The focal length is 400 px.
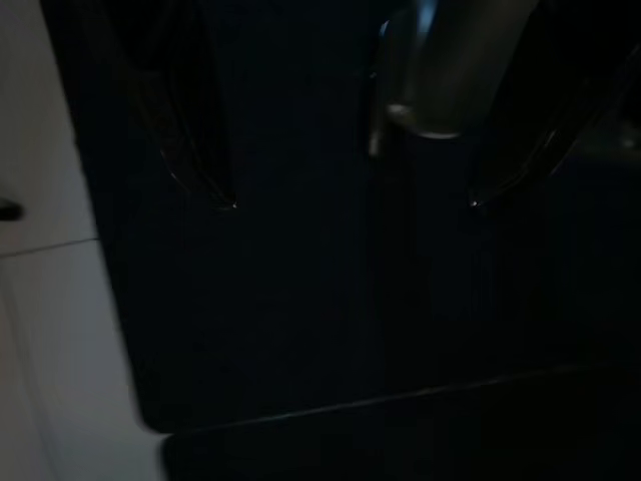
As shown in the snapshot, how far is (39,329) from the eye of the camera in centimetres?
75.0

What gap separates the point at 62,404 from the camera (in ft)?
2.495

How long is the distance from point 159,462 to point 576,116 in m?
0.897

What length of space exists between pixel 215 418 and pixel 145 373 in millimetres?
156

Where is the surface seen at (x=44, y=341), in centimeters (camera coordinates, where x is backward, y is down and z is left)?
(-75.2, 17.4, 52.3)

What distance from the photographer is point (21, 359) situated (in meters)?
0.765

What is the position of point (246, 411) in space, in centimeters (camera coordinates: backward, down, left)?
(-75.3, 30.5, 13.9)

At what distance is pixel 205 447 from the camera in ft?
2.508

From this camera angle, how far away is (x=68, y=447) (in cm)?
77.0

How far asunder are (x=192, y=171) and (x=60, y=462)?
94.6 centimetres

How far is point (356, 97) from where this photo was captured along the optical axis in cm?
61.5

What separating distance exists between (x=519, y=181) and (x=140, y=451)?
0.875 meters

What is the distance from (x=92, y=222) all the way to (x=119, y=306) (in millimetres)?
159

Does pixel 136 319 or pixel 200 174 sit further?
pixel 136 319

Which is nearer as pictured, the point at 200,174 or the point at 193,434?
the point at 200,174

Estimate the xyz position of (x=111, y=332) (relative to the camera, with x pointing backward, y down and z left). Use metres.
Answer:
(-0.738, 0.153, 0.387)

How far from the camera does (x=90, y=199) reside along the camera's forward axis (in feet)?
2.346

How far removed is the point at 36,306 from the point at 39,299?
0.048 feet

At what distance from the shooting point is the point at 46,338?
75.1cm

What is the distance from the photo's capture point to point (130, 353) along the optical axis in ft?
2.430
